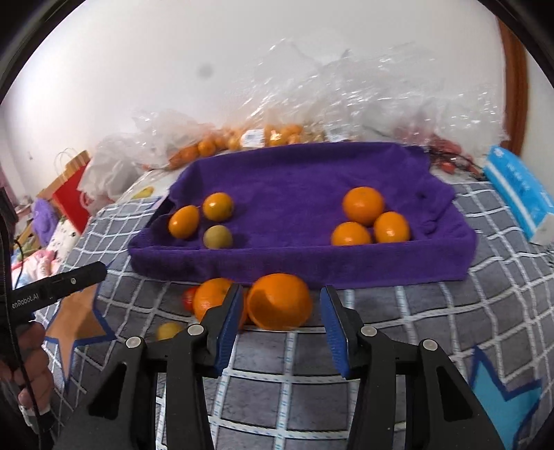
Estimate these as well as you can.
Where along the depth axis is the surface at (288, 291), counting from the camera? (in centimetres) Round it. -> 13 centimetres
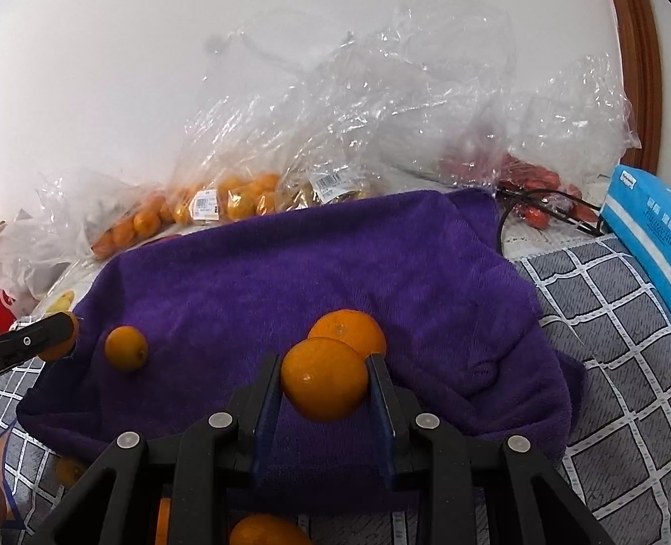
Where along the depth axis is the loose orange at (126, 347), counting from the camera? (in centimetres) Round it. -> 17 centimetres
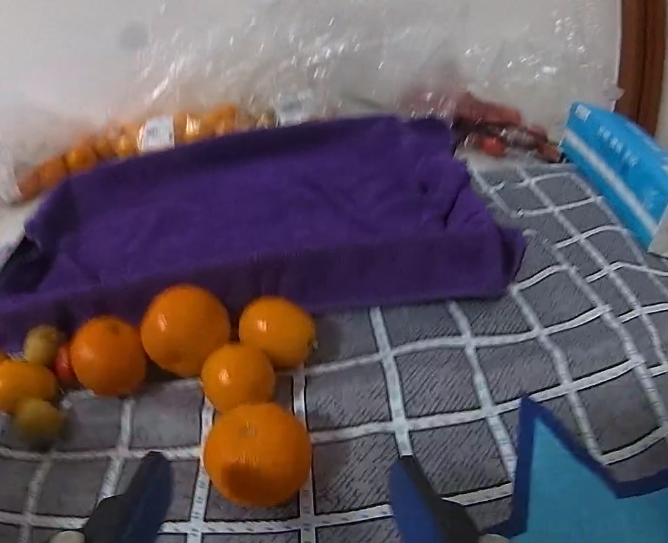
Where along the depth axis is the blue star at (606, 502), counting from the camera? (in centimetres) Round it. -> 12 centimetres
